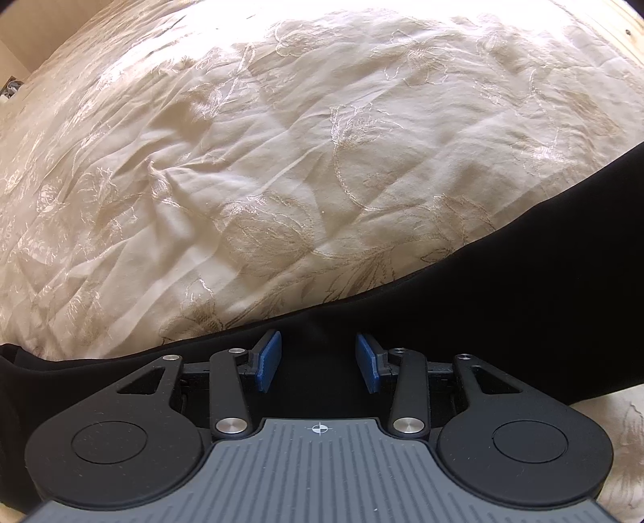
Operator: Tell me if the spot at x=297, y=227 is farther away than the spot at x=463, y=284. Return a boolean.
Robot: True
Operator: Depth estimate for the spot at x=184, y=291, please.
Robot: It's roughly 168 millimeters from the lens.
Operator: Identify the one closer to the camera: the spot at x=538, y=273 or the spot at x=374, y=123.
Robot: It's the spot at x=538, y=273.
Operator: Estimate the camera's range to the spot at x=176, y=235.
Robot: 181 millimeters from the camera.
Operator: I'd like the distance from the camera to the spot at x=356, y=257.
Robot: That's 152 millimeters.
